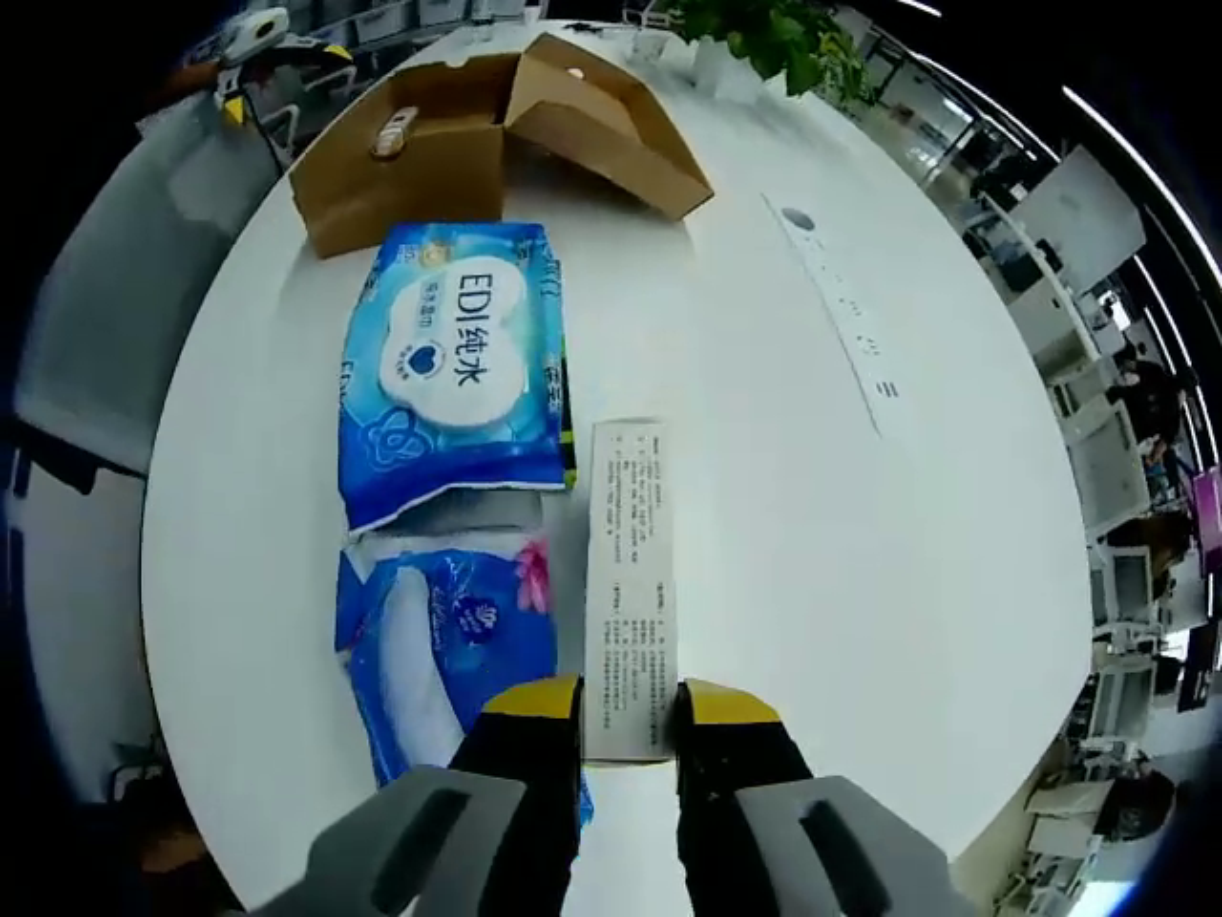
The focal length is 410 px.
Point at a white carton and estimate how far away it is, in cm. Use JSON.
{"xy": [631, 581], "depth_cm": 12.6}
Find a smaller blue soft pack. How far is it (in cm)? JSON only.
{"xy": [451, 390], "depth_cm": 16.4}
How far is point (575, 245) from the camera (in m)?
0.25
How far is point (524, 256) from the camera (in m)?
0.20
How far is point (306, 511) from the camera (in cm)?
16.6
